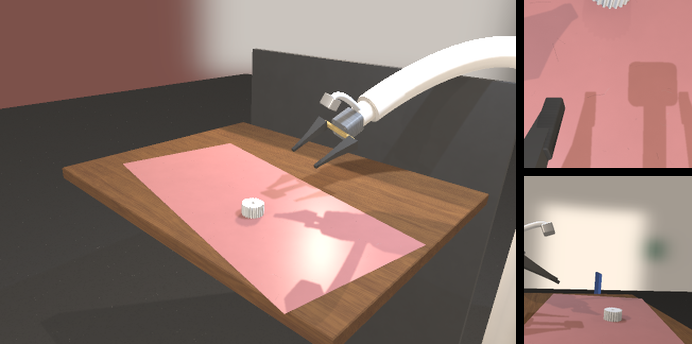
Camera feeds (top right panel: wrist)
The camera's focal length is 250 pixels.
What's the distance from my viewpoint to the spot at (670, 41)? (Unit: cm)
23.5 cm
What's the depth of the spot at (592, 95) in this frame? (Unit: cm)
20.5 cm
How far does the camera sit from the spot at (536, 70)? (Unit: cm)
20.5 cm
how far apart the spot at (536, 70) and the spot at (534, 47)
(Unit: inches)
0.8 in
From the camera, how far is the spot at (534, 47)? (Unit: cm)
21.1 cm
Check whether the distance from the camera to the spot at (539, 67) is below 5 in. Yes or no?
No
